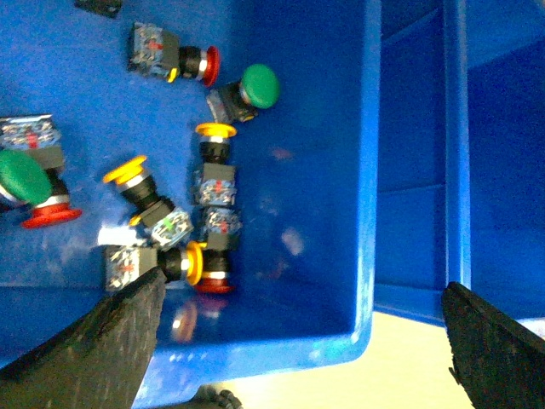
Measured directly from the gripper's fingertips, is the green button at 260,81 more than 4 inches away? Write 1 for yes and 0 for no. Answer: 1
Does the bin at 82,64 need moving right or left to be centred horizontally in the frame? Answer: right
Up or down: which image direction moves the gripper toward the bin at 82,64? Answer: up
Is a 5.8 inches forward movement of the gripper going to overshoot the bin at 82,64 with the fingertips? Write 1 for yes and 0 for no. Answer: 0
